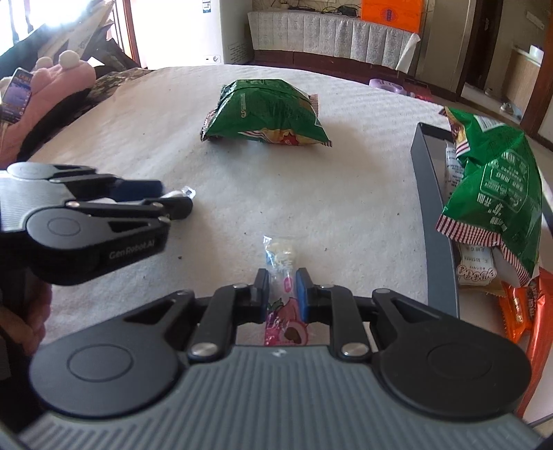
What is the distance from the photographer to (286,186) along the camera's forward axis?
0.760 ft

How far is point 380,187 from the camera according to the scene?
23.2 centimetres

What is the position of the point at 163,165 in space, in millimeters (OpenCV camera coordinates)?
(-127, -50, 256)

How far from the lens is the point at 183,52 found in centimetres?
164.7

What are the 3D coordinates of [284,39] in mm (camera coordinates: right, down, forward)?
(32, -1249, 1573)

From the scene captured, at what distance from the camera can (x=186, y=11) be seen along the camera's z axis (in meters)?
1.370

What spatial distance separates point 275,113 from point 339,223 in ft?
0.410

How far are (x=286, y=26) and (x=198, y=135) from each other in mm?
1708

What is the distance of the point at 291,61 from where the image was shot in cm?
169.3

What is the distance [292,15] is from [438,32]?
1158 mm

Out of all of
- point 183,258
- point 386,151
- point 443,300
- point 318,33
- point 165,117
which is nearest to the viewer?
point 443,300

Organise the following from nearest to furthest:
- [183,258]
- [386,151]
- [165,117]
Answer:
[183,258], [386,151], [165,117]

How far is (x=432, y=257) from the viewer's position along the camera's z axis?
0.164m

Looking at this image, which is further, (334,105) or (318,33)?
(318,33)

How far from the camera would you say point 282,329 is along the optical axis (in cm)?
11.1

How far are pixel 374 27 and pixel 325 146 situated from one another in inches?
63.26

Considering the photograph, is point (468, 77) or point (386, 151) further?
point (468, 77)

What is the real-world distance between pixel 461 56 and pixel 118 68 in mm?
2439

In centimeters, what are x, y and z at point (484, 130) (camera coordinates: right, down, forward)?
(15.4, -6.0, 14.0)

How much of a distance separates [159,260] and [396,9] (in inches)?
71.93

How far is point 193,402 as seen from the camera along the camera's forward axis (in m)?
0.040

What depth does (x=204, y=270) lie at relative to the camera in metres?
0.173

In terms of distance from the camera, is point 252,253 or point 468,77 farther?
point 468,77
